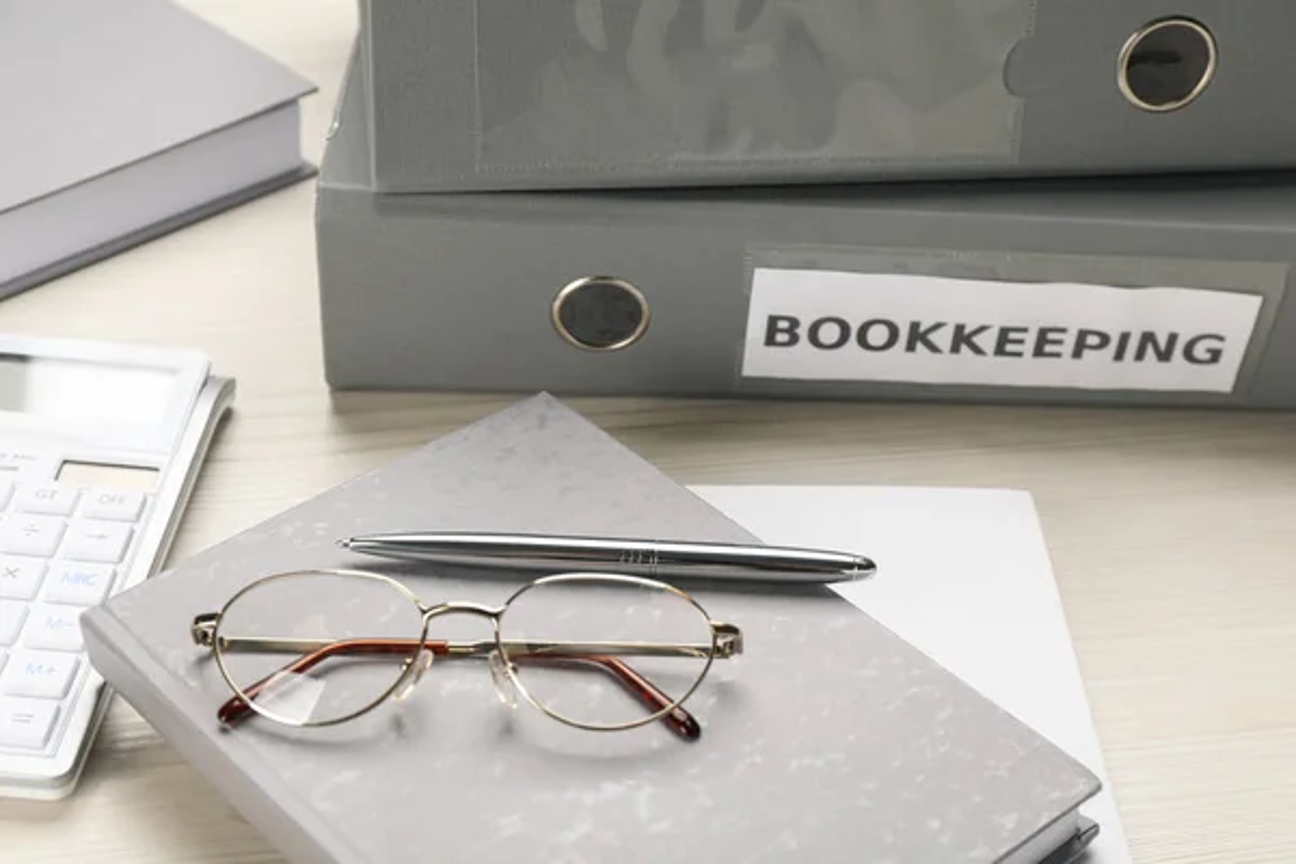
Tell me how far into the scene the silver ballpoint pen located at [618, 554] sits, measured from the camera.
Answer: about 64.8 centimetres
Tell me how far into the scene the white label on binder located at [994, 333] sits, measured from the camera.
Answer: about 73.8 centimetres
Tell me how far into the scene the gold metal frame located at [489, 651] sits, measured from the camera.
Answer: about 62.4 centimetres
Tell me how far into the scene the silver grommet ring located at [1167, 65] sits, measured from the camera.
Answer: about 71.5 centimetres
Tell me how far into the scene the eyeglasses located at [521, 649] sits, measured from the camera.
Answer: about 62.3 centimetres
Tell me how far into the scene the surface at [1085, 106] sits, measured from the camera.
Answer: about 71.8 centimetres
